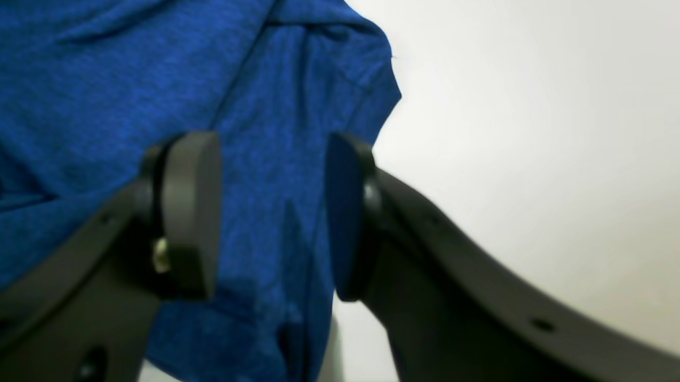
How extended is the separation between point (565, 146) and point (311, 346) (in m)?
0.169

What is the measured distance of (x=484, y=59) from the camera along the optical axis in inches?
8.40

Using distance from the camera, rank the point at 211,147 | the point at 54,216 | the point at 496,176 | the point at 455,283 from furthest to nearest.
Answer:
the point at 496,176 > the point at 54,216 > the point at 211,147 > the point at 455,283

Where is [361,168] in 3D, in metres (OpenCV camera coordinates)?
(0.004, -0.005, 0.092)

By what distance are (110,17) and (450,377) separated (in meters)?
0.182

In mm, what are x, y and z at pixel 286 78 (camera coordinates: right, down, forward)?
(-25, -51, 179)

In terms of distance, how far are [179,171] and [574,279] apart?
0.225 metres

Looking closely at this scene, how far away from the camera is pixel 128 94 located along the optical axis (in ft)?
0.541

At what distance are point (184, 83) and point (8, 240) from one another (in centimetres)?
9.5

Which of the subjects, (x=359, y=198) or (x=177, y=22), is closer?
(x=359, y=198)

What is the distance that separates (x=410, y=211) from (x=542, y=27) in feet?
0.615

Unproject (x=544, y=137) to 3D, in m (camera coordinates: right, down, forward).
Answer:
(0.107, -0.028, 0.224)

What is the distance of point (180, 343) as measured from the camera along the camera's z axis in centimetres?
16.6

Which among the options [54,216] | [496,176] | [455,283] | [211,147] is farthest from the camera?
[496,176]

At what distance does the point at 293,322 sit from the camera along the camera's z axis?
182 millimetres

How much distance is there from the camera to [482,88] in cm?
21.4

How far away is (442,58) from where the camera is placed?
0.679 ft

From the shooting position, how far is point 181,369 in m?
0.166

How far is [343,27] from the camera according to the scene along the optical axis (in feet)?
0.591

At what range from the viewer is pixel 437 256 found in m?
0.072

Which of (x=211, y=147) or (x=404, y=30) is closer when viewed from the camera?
(x=211, y=147)

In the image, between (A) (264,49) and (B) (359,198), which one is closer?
(B) (359,198)

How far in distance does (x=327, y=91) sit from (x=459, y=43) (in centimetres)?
7.5
